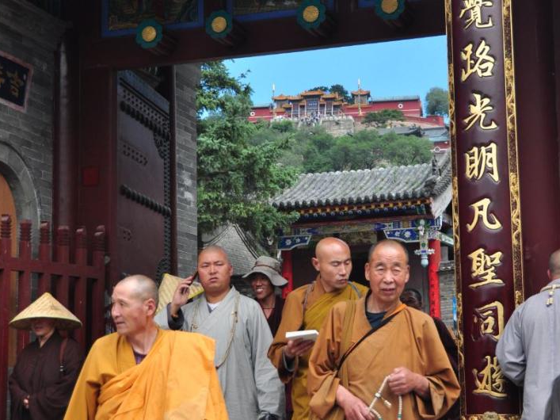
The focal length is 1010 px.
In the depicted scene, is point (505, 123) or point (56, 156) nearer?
point (505, 123)

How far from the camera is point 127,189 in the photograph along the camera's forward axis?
916 centimetres

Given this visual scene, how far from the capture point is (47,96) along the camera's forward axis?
8.91 m

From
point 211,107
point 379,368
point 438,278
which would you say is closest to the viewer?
point 379,368

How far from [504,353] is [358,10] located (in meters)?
3.91

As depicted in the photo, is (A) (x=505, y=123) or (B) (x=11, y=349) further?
(B) (x=11, y=349)

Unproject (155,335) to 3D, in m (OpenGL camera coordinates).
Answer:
(-0.63, -0.64, -5.14)

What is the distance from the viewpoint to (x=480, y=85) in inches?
238

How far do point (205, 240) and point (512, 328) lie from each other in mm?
15801

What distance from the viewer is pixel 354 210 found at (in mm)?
21544

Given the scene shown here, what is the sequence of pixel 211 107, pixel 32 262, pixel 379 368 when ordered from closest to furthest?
pixel 379 368
pixel 32 262
pixel 211 107

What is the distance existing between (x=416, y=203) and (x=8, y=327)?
1496cm

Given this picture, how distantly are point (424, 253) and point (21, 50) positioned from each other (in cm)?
1445

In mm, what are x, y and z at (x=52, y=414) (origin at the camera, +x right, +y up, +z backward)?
(-1475, -1329, -6546)

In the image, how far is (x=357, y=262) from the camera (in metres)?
23.4

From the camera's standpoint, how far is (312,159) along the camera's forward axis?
64996mm

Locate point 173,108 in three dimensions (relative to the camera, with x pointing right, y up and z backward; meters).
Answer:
(-1.11, 1.05, -10.47)

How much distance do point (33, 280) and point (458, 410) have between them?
385cm

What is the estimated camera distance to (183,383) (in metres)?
4.89

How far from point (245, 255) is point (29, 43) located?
13.5 metres

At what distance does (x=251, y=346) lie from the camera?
620 cm

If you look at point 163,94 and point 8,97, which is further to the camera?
point 163,94

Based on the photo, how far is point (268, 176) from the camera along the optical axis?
1761cm
